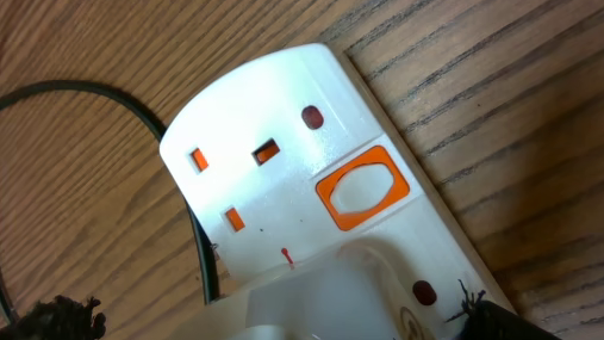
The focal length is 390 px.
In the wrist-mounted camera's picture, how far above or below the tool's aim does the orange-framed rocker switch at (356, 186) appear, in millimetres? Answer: 26mm up
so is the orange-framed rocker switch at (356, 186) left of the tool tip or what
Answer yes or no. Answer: No
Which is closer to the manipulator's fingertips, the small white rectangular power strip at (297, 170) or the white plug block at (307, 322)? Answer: The white plug block
